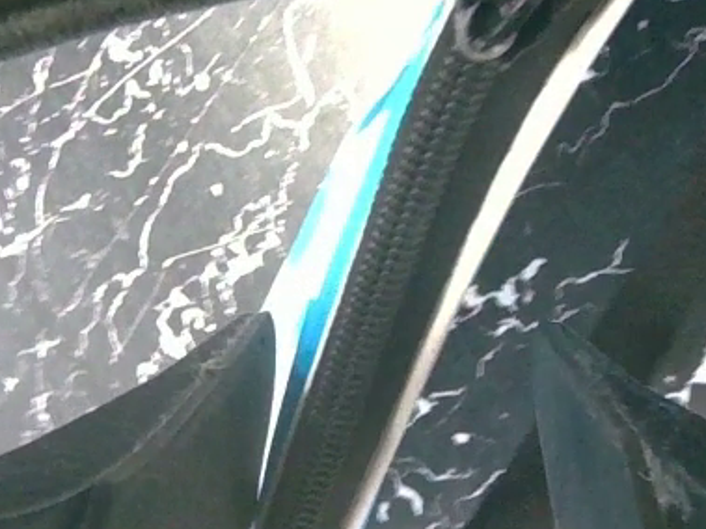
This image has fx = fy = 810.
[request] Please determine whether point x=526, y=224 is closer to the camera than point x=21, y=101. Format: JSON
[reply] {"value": true}
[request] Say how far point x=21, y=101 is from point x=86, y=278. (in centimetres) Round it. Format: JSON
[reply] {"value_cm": 10}
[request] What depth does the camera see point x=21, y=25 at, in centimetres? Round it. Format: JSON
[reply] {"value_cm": 7}
